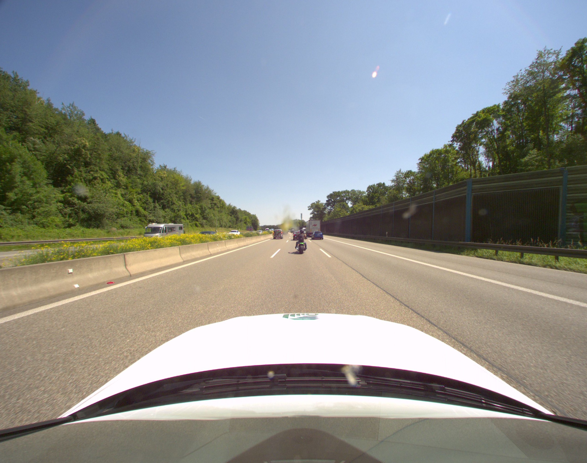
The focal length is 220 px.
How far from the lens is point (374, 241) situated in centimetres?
2948

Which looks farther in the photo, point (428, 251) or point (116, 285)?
point (428, 251)

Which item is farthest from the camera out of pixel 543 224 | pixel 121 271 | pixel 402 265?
pixel 543 224

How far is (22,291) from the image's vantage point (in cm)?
477

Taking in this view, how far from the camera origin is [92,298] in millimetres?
5133

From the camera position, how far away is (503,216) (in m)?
13.5

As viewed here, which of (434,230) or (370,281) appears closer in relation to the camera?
(370,281)

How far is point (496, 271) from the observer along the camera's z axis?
7724 mm

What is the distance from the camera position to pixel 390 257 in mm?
12016

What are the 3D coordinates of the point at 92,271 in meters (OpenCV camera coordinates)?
(-5.99, 1.18, 6.40)

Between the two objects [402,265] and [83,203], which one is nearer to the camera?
[402,265]

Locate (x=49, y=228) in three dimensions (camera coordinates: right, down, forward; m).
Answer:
(-31.56, -0.17, 27.96)

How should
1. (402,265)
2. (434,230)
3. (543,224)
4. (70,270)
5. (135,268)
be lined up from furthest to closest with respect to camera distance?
(434,230), (543,224), (402,265), (135,268), (70,270)

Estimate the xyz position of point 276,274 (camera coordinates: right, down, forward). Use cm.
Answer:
(-75, 154, 777)

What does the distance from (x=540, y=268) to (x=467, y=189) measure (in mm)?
8360

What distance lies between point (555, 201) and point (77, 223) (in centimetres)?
5139

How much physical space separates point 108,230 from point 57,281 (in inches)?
1506

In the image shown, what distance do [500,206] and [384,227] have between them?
1593 cm

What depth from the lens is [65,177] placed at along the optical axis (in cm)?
3675

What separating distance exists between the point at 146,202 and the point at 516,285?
60.3 m

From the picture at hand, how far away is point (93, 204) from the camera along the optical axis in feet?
110

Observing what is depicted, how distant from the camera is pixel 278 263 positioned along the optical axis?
10153mm

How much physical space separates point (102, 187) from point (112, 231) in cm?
1221
